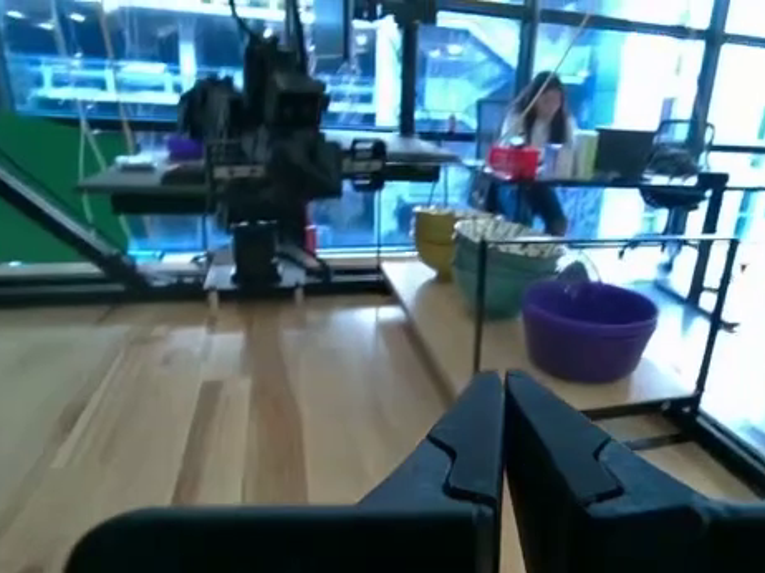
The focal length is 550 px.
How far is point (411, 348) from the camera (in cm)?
59.4
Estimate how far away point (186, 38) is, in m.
2.868
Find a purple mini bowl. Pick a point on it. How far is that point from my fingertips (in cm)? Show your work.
Where the fingertips would meet: at (510, 393), depth ≈ 10.9 cm
Purple mini bowl: at (586, 341), depth ≈ 42.4 cm
Forward = object depth - fingertip depth = 42.4 - 10.9 = 31.5 cm
Right of the fingertips ≈ 9.0 cm
Down from the fingertips ≈ 1.3 cm
Straight-line distance = √(forward² + right² + down²) = √(31.5² + 9.0² + 1.3²) = 32.8 cm
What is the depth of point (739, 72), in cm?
383.8
